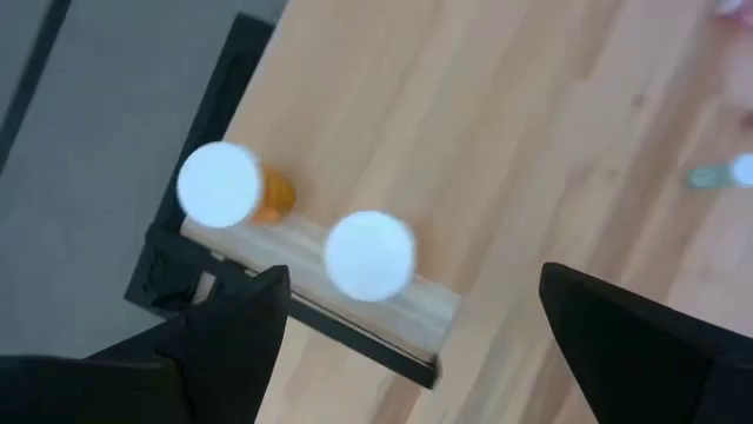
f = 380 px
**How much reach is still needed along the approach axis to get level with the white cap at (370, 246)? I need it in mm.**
75 mm

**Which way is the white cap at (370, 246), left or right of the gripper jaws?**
Left

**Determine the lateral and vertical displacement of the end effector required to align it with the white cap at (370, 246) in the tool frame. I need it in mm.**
Left by 16 mm / down by 23 mm

